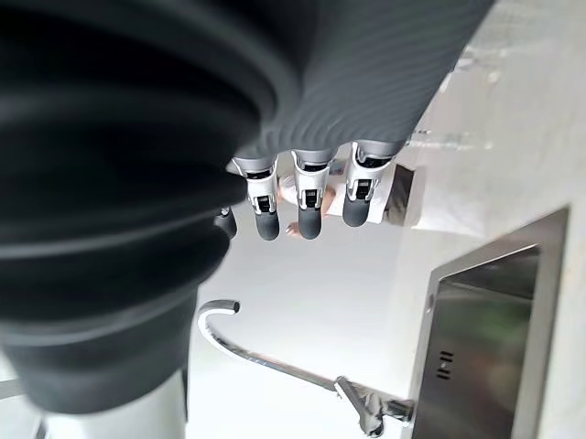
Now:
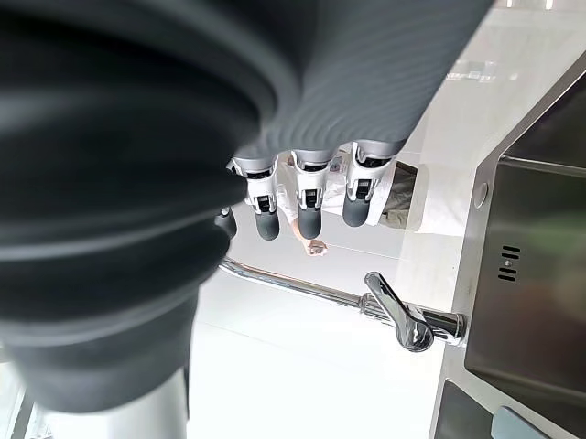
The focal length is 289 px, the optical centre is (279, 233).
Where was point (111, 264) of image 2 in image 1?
on the gripper
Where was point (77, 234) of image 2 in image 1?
on the gripper
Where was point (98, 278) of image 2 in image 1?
on the gripper
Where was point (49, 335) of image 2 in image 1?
on the gripper
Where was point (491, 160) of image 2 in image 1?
[435, 277]
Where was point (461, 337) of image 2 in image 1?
[410, 420]
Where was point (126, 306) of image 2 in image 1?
on the gripper
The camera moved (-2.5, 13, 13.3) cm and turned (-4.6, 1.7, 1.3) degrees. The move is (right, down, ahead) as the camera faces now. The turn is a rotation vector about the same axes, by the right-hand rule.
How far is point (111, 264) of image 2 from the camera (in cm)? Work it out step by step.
In image 1: it moves with the camera, so can't triangulate
Depth by eye ≈ 4.8 cm
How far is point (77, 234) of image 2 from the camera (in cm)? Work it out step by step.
In image 1: it moves with the camera, so can't triangulate
Depth by eye ≈ 4.4 cm
